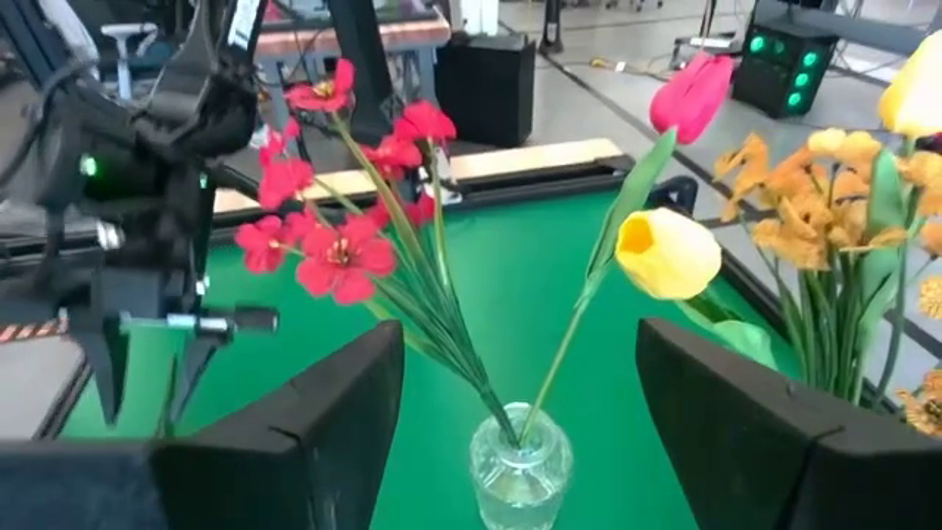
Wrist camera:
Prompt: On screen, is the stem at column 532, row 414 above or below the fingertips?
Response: below

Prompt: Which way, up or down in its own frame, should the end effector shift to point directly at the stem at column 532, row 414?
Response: down

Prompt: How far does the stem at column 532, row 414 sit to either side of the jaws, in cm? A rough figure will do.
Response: 3cm right

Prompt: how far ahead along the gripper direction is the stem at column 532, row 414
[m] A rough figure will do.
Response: 0.17m

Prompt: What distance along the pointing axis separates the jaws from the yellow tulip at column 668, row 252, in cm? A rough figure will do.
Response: 7cm

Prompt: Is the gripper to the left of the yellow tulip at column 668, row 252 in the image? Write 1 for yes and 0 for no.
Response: 1

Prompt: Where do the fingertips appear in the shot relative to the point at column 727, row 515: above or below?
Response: above

